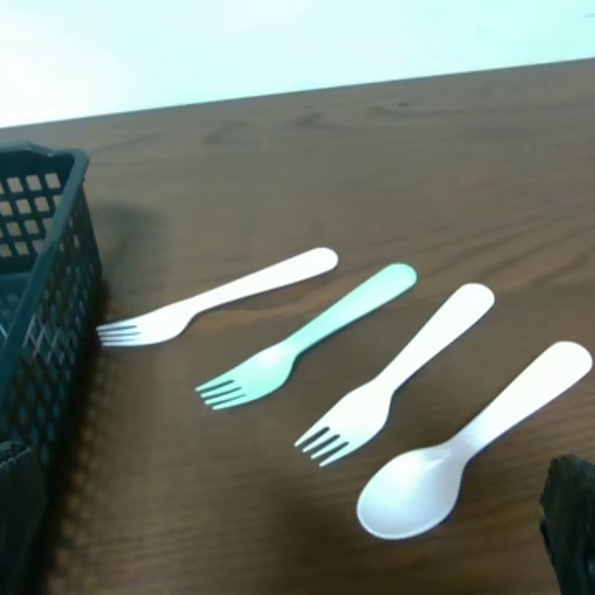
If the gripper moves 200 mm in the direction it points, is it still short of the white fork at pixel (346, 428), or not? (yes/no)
No
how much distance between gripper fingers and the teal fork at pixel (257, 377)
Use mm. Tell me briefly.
Estimated at 201 mm.
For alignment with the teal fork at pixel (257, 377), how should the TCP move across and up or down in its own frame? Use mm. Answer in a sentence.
Aligning the claw with the teal fork at pixel (257, 377) in gripper coordinates takes 18 mm left and 92 mm down.
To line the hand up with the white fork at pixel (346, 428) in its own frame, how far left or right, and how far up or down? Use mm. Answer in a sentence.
Aligning the claw with the white fork at pixel (346, 428) in the gripper's frame takes 28 mm right and 100 mm down.
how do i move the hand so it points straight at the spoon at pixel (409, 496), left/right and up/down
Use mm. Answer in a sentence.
You'd go 53 mm right and 108 mm down.
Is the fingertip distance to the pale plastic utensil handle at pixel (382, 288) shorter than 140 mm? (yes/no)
No
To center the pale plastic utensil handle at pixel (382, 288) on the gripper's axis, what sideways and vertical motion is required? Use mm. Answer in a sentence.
It's 58 mm right and 66 mm down in the gripper's frame.
